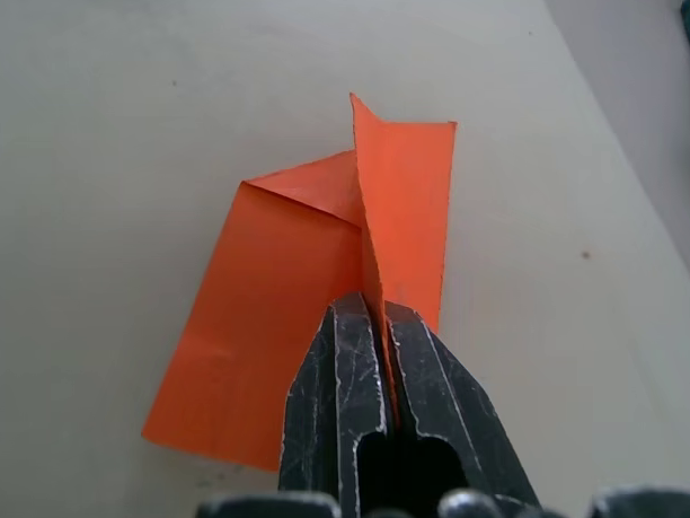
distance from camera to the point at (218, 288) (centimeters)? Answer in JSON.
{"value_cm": 10.7}
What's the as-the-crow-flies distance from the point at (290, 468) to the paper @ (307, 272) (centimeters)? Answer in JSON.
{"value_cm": 6.2}
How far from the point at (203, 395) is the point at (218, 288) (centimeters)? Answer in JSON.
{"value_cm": 2.5}
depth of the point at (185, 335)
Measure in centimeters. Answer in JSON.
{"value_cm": 10.0}
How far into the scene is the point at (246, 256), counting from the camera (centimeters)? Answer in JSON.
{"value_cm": 11.2}
